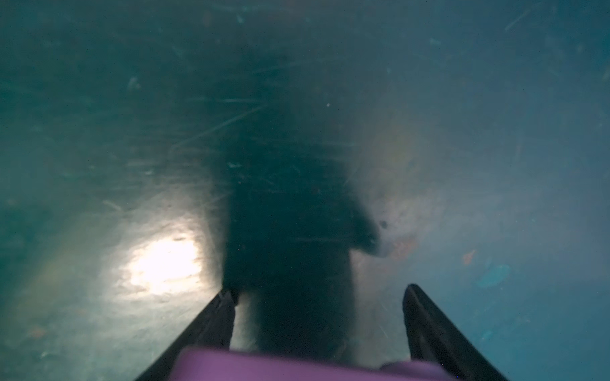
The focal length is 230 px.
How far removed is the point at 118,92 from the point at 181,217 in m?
0.040

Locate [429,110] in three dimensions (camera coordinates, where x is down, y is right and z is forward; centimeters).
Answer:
(-2.8, 4.6, 8.1)

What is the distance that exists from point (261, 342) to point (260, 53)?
122 mm

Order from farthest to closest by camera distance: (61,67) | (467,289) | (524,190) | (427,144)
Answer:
(467,289), (524,190), (427,144), (61,67)

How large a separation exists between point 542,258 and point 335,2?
18.2cm

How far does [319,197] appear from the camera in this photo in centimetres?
8.9

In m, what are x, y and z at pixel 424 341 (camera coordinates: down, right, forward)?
(0.048, 0.041, 0.080)

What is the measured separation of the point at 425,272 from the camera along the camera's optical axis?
0.122 meters

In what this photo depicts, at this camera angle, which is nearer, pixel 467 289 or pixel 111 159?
pixel 111 159

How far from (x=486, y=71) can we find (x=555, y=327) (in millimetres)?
220

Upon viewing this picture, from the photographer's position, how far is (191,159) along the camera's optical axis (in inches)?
2.92

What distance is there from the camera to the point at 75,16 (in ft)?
0.178

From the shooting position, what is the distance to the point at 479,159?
0.313 feet

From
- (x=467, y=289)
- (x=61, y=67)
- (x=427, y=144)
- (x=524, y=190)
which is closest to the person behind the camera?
(x=61, y=67)

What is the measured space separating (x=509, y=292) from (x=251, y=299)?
16.1 cm

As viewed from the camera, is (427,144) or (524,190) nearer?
(427,144)

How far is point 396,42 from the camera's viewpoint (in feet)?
0.226

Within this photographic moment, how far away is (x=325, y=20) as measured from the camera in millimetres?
63

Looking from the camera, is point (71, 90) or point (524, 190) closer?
point (71, 90)

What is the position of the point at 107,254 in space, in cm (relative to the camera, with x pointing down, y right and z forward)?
(2.1, -7.0, 8.5)

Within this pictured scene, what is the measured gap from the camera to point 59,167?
2.73 inches

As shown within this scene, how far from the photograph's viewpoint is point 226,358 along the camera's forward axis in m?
0.054

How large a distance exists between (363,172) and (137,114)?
0.076 meters
